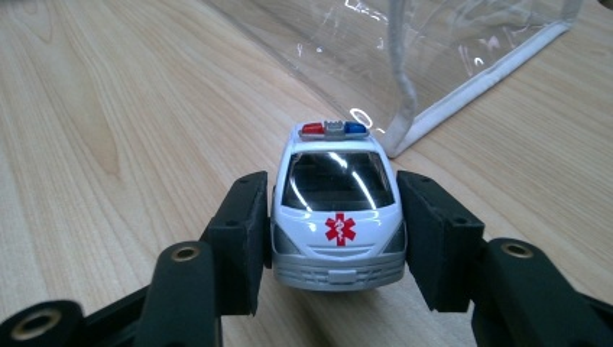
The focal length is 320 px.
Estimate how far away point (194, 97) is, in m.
0.187
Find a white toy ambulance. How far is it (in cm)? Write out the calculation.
Position in the image: (336, 210)
Edges: (271, 204), (401, 208)
Size in the image = sqrt((401 - 271)^2 + (208 - 204)^2) = 130 px
Actual size ≈ 3.4 cm
Distance = focal length * actual size / size in the image = 320 * 3.4 / 130 = 8.4 cm
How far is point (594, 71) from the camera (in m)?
0.204
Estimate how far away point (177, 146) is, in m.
0.164
